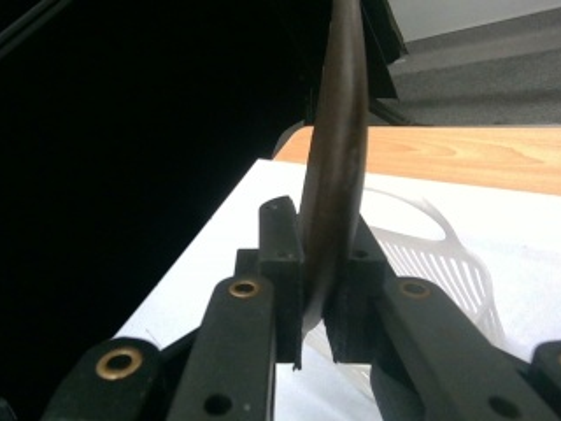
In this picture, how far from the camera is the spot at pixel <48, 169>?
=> 37.7 inches.
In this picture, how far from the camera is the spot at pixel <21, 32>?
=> 34.9 inches.
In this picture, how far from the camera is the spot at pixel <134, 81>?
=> 42.2 inches.
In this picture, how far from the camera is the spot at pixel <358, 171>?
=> 2.8 inches.
